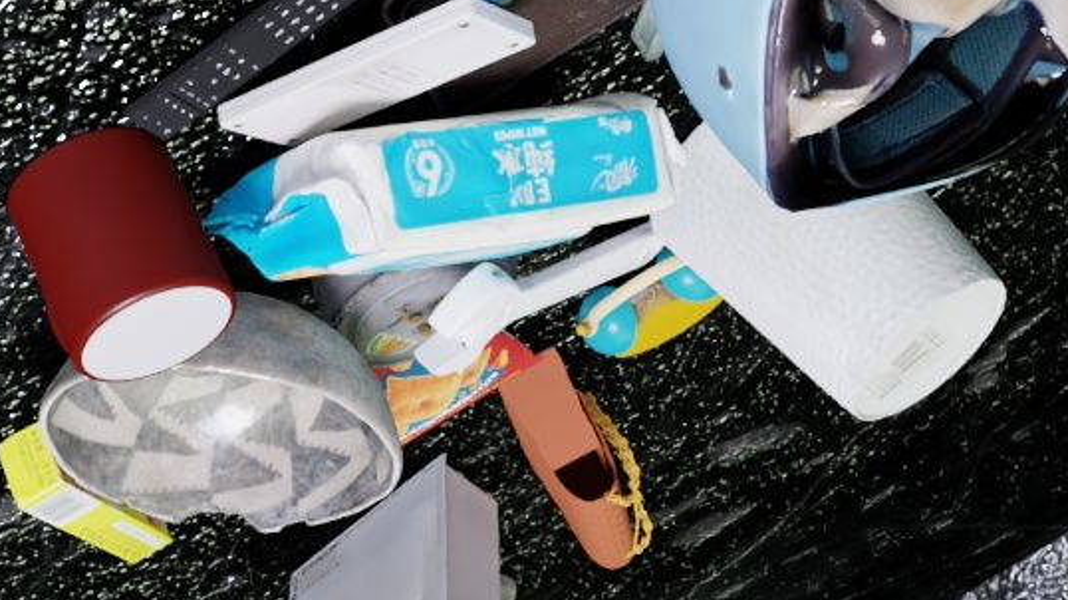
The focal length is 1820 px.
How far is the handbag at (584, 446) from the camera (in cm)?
124.3
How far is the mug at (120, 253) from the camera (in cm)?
78.7
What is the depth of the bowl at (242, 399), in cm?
91.4
